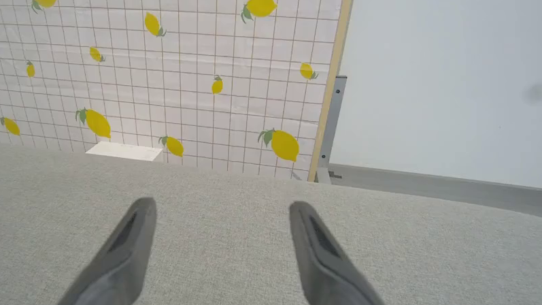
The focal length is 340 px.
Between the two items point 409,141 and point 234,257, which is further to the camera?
point 409,141

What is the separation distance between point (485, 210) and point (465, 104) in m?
0.708

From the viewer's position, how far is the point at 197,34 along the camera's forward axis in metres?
0.882

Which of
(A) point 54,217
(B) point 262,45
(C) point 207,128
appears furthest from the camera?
(C) point 207,128

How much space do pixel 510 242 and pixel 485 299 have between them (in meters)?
0.128

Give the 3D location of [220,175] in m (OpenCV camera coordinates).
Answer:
(-0.070, 0.033, 0.465)

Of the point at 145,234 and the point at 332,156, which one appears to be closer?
the point at 145,234

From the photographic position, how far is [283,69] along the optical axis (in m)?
0.909

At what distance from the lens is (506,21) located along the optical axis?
100.1 centimetres

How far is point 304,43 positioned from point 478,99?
564mm

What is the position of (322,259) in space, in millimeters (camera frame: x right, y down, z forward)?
(13, 27, 86)

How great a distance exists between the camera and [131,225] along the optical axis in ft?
0.299

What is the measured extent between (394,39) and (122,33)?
0.753 meters

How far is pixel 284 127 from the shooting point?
0.973 meters

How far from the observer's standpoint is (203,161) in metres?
1.017

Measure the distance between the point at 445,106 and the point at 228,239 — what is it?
3.180 ft

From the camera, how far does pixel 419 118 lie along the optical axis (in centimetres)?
112.2

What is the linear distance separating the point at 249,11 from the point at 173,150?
1.498ft

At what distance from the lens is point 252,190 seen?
0.438 metres

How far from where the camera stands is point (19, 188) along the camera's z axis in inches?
14.52

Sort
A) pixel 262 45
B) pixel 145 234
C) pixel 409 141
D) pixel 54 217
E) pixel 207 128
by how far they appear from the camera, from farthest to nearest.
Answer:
pixel 409 141
pixel 207 128
pixel 262 45
pixel 54 217
pixel 145 234

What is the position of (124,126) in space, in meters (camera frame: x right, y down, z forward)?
(-0.456, -0.082, 1.005)

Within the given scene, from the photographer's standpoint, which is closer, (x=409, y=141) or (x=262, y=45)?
(x=262, y=45)
